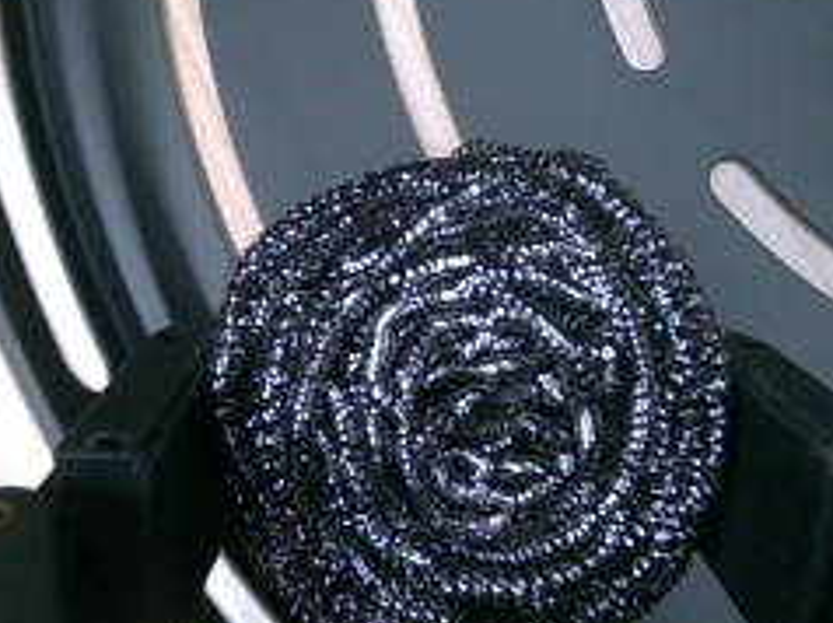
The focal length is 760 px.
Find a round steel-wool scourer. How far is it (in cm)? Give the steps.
Pixel: (470, 379)
Edge pixels: (218, 409), (726, 409)
Size in pixels = 726 - 218 = 508 px
Physical size: about 4.6 cm
Depth = focal length * physical size / size in pixels = 760 * 4.6 / 508 = 6.9 cm
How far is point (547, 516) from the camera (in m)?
0.06
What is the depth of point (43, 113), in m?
0.15
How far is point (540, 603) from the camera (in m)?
0.07
